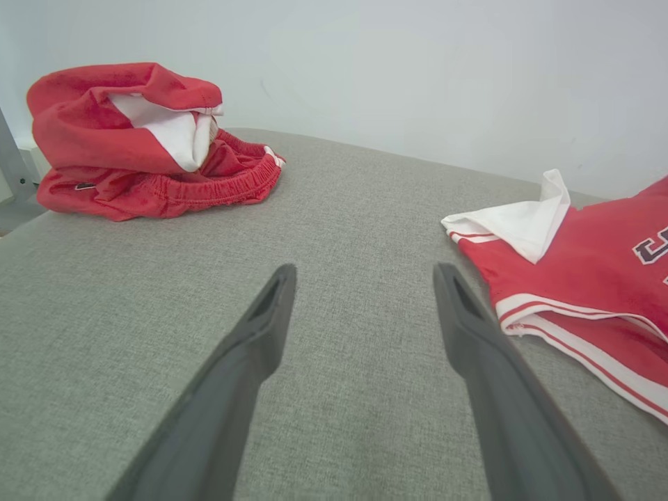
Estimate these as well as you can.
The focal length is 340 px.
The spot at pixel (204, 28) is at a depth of 623 millimetres.
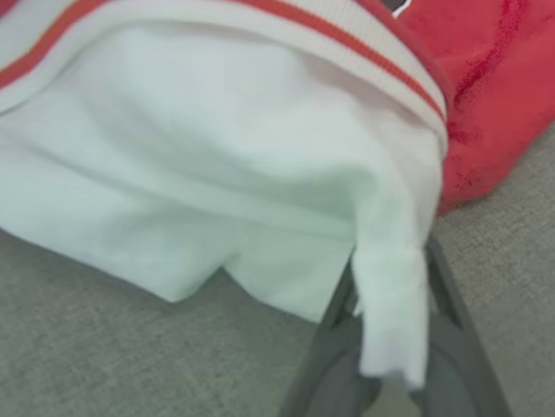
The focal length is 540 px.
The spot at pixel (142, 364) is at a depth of 144 millimetres.
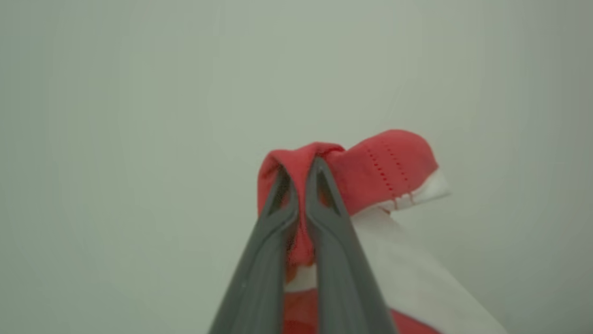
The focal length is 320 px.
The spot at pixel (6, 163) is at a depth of 449 millimetres.
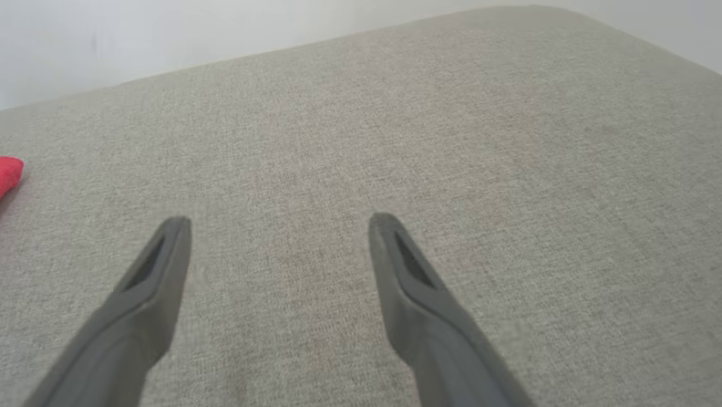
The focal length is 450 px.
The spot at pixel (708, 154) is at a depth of 225 millimetres.
